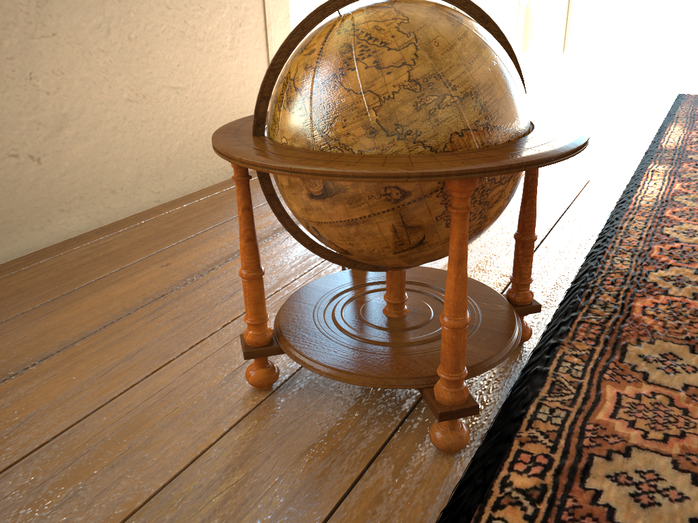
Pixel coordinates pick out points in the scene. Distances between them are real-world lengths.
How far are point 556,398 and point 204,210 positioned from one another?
3.06 metres

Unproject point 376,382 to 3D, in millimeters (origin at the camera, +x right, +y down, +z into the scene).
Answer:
(92, 362, 2009)

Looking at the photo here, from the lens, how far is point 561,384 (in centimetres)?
230

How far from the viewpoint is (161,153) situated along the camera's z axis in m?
4.56

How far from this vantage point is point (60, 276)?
136 inches

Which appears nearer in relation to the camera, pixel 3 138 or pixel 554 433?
pixel 554 433

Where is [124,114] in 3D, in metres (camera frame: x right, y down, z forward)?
(-1.56, -1.11, 4.21)

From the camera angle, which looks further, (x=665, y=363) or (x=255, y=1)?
(x=255, y=1)

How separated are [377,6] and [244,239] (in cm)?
88

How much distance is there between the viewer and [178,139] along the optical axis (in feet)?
15.4

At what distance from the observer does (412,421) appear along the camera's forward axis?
217cm

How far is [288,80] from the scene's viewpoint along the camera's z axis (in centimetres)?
189

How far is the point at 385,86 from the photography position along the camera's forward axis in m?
1.70

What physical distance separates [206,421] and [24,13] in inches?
109

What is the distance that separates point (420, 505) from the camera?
1806 millimetres

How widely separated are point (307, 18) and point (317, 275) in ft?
5.49

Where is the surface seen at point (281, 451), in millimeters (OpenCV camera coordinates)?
(-229, 601, 2044)

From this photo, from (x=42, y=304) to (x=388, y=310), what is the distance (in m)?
1.90

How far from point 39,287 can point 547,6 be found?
15188 mm

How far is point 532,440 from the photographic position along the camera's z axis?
2.02 m

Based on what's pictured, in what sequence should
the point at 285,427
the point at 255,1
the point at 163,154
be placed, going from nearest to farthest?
the point at 285,427 → the point at 163,154 → the point at 255,1

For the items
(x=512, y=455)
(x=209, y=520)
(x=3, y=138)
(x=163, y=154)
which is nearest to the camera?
(x=209, y=520)

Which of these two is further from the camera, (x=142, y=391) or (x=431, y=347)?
(x=142, y=391)
